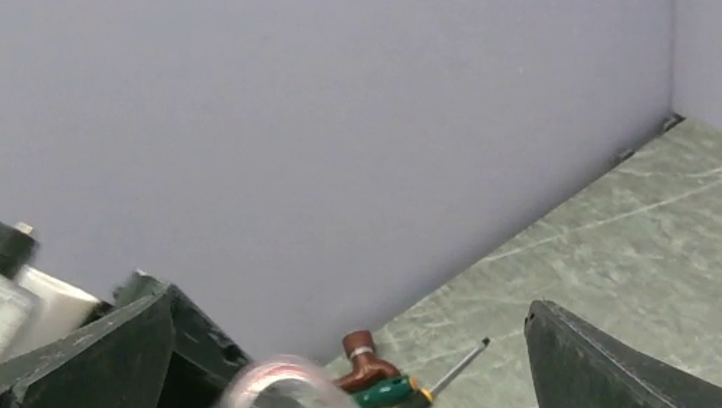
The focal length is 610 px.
- Report the depth value at pixel x=218, y=262. Measure in cm. No need to be exact. Use a full sentence.
- The distance from the camera to pixel x=218, y=262 comes out to 68 cm.
- depth from camera for pixel x=629, y=251
Measure in cm. No need to be exact. Use a full sentence.
- The image puts pixel x=629, y=251 at a depth of 73 cm.
- Is pixel x=65, y=165 located more distant from the camera compared to pixel x=694, y=100?
- No.
